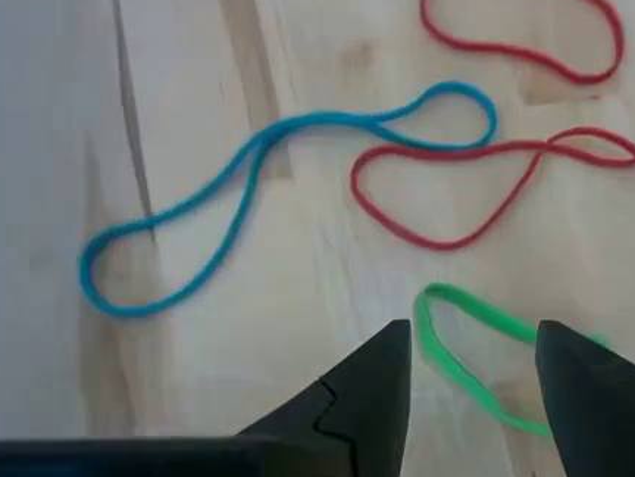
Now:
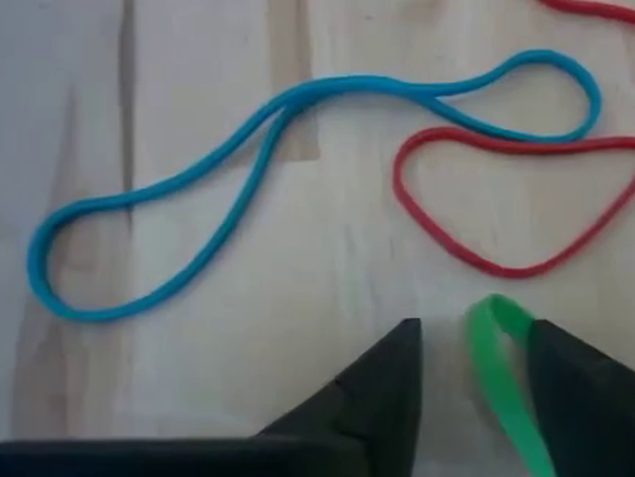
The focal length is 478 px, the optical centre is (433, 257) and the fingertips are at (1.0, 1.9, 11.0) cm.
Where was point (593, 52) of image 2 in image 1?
[488, 79]
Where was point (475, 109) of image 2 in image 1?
[405, 129]
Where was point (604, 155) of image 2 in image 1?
[503, 155]
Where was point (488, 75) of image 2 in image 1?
[412, 104]
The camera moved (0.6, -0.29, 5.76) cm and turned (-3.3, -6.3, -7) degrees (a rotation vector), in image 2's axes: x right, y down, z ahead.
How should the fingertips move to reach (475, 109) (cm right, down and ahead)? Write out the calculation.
Match in image 1: (405, 129)
Lens distortion: small
Corrected for the turn = (405, 129) rotated by (3.3, 6.3, 7) degrees = (475, 100)
Disparity in y = 100 - 109 = -9 px, too small to triangulate
Estimated depth: about 10.1 cm
Right of the camera = (x - centre x) * depth / focal length = (475 - 433) * 10.1 / 478 = 0.9 cm
Down from the camera = (y - centre y) * depth / focal length = (109 - 257) * 10.1 / 478 = -3.1 cm
From the fingertips = (right, down, depth) - fingertips = (0.9, -3.1, 10.1) - (1.0, 1.9, 11.0) = (-0.1, -5.0, -0.9) cm
Between the fingers? no
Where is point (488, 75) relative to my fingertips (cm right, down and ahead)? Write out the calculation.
Match in image 1: (412, 104)
Lens distortion: small
Corrected for the turn = (412, 104) rotated by (3.3, 6.3, 7) degrees = (486, 74)
Disparity in x = 486 - 488 = -2 px, too small to triangulate
Estimated depth: about 10.4 cm
Right of the camera = (x - centre x) * depth / focal length = (488 - 433) * 10.4 / 478 = 1.2 cm
Down from the camera = (y - centre y) * depth / focal length = (75 - 257) * 10.4 / 478 = -4.0 cm
From the fingertips = (right, down, depth) - fingertips = (1.2, -4.0, 10.4) - (1.0, 1.9, 11.0) = (0.2, -5.9, -0.6) cm
Between the fingers? no
